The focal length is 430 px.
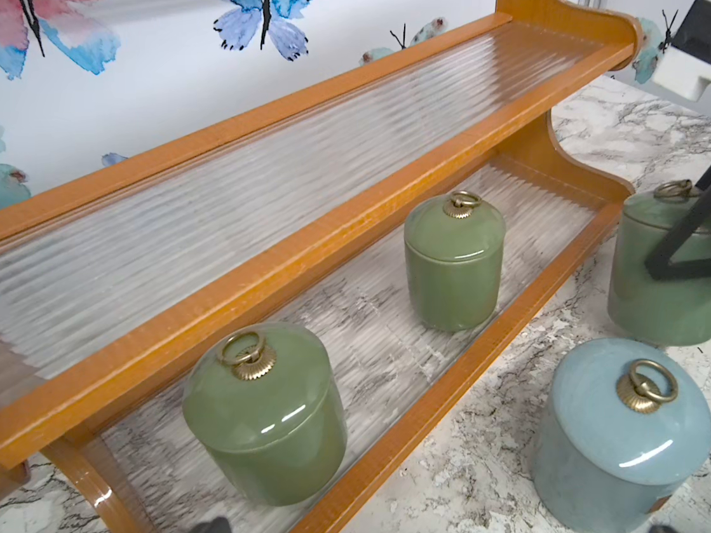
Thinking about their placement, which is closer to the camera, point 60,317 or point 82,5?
point 60,317

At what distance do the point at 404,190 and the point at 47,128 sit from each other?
448mm

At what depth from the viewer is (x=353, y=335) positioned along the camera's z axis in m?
0.36

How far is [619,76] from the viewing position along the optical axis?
72.6cm

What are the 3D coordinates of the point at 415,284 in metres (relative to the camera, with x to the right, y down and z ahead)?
(0.047, 0.014, 0.316)

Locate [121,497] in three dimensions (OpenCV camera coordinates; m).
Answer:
(-0.125, 0.119, 0.250)

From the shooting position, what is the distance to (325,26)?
57.6 cm

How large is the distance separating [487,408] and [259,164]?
217 mm

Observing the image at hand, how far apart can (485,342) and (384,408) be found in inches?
3.49

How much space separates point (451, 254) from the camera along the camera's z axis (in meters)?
0.28

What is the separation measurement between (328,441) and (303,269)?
0.326 ft

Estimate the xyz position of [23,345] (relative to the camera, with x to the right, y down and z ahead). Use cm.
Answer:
(-12.8, 3.0, 19.2)

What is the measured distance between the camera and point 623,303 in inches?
11.25

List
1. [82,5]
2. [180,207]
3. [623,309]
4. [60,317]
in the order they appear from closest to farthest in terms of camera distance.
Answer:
1. [60,317]
2. [180,207]
3. [623,309]
4. [82,5]

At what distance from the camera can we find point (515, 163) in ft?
1.62

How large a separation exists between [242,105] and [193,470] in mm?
422

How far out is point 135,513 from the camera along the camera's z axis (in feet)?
0.84

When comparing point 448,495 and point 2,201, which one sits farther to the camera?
point 2,201

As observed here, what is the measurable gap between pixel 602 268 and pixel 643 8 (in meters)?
0.56

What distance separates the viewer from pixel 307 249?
0.20 meters

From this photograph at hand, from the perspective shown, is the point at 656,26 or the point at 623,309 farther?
the point at 656,26

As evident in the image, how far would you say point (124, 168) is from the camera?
0.27 meters

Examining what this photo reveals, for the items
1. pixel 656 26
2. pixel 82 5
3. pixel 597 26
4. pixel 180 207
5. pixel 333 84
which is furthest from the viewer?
pixel 656 26
